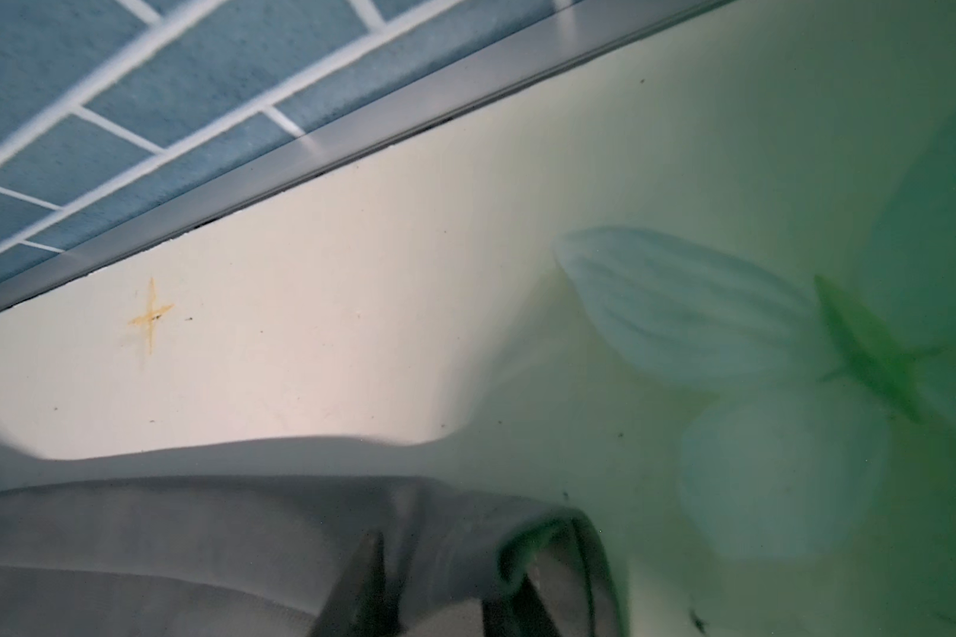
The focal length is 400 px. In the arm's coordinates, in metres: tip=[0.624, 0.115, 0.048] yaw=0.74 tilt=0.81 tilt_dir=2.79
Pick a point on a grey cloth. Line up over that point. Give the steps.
Grey cloth: at (197, 564)
Going straight down, the gripper lands at: (461, 520)
Offset right in the picture ≈ -0.098 m
Offset up in the picture ≈ -0.020 m
Picture right, in the arm's axes = (cos(yaw), sin(yaw)) = (cos(0.74), sin(0.74)) = (0.738, 0.674)
Picture up, in the arm's axes = (-sin(yaw), cos(yaw)) = (-0.674, 0.738)
Move = offset right · picture right + offset up · picture up = -0.098 · (0.738, 0.674) + (-0.020) · (-0.674, 0.738) = (-0.059, -0.081) m
Target = tip + move = (0.624, 0.115) + (-0.059, -0.081) = (0.565, 0.034) m
Distance to move = √((-0.059)² + (-0.081)²) = 0.100 m
Lined up before moving (within 0.02 m)? 0.100 ≥ 0.02, so no
